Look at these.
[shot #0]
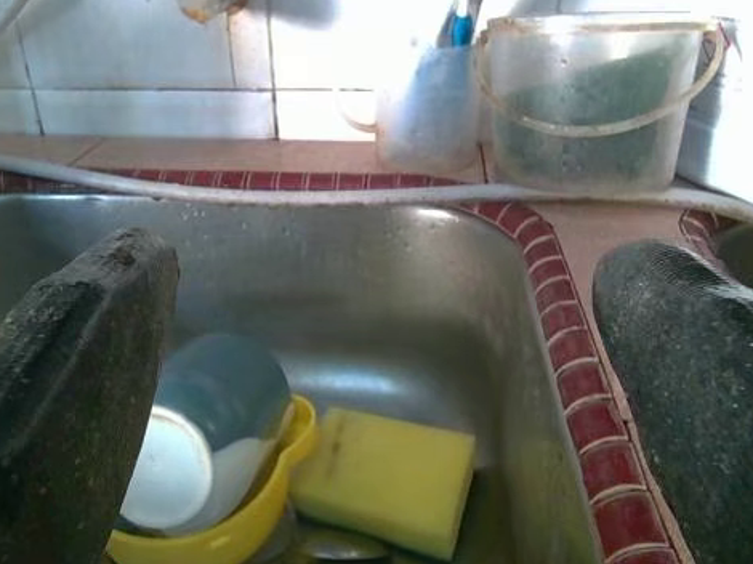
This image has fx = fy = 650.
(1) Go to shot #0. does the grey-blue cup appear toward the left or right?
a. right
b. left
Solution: b
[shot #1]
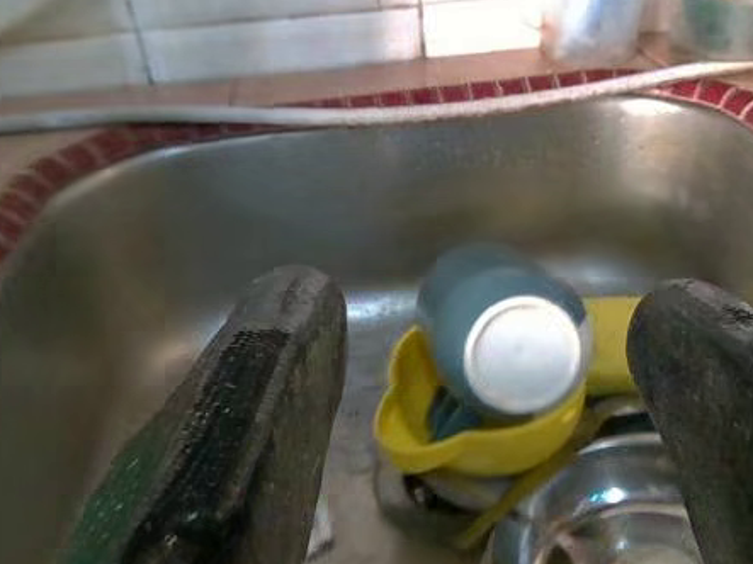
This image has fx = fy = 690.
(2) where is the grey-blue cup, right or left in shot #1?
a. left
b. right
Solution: b
